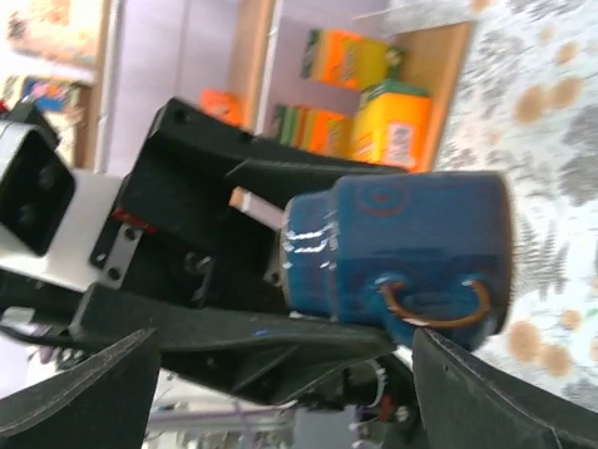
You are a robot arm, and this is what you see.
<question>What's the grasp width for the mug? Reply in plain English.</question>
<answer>I'd say 0.082 m.</answer>
